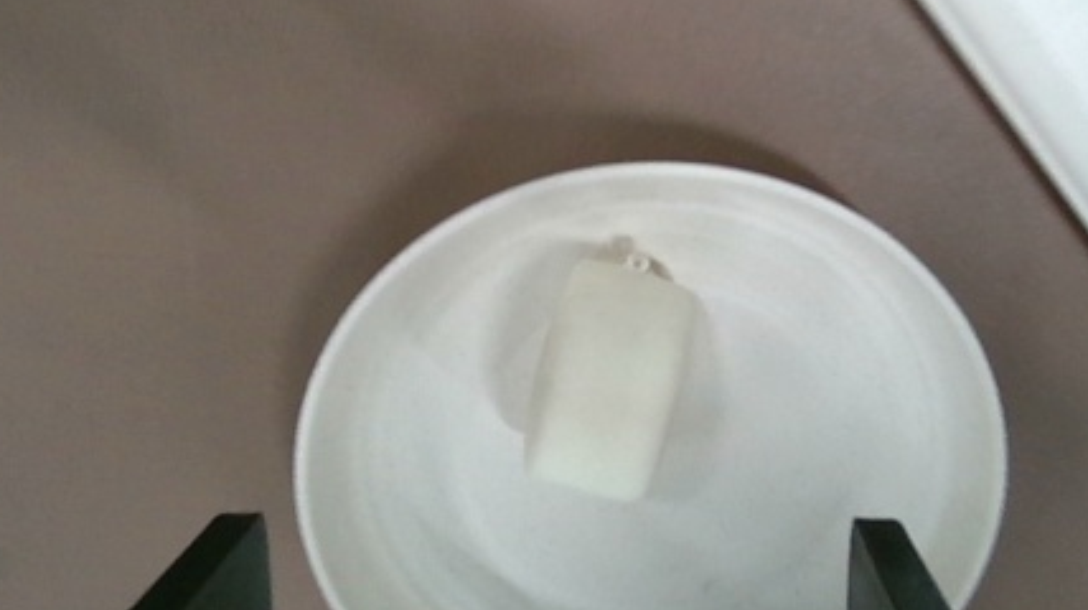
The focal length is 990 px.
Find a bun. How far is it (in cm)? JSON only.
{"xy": [616, 372], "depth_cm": 24.4}
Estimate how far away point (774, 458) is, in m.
0.295
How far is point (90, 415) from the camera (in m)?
0.291
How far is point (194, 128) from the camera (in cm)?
26.4
